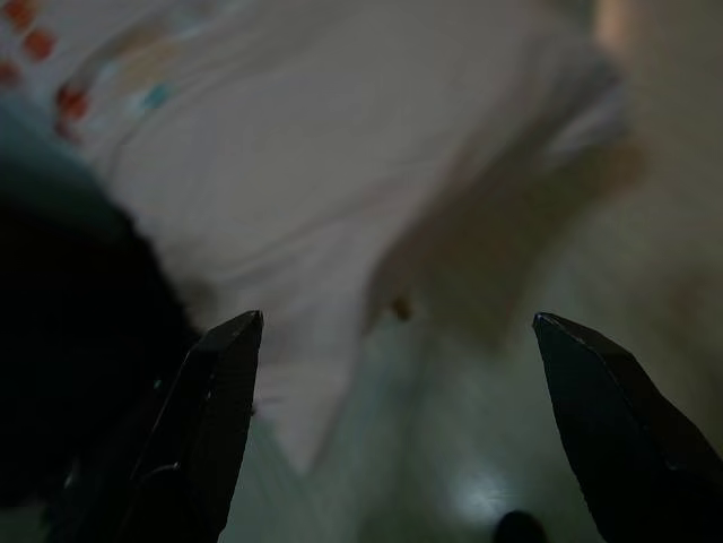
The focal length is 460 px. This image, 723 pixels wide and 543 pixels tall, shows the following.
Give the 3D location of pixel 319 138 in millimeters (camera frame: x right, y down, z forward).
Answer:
(-29, -85, 310)

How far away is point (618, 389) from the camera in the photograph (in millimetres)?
76

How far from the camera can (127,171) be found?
36.4 cm

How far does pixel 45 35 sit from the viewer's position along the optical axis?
38.6cm

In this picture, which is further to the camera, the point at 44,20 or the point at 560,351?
the point at 44,20

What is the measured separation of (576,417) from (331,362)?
210 mm

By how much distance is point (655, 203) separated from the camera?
0.842 metres

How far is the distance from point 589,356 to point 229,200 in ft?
0.897

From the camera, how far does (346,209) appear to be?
29.0cm

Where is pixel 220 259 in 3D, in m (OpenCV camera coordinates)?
(-0.097, -0.004, 0.315)

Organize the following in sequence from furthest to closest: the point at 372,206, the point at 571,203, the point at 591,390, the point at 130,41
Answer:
the point at 571,203
the point at 130,41
the point at 372,206
the point at 591,390

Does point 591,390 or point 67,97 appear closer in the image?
point 591,390

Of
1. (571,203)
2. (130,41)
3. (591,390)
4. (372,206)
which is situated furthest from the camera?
(571,203)

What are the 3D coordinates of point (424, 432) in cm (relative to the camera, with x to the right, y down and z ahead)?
(11.3, 30.7, 83.7)

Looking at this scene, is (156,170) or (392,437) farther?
(392,437)

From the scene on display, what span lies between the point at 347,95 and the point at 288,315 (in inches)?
6.10

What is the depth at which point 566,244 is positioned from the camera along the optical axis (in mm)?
853

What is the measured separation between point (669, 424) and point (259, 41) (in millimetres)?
364

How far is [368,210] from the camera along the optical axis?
0.286m

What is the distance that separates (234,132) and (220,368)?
0.915ft

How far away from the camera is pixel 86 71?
376 millimetres

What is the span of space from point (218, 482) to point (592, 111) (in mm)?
399

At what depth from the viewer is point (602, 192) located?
858 millimetres
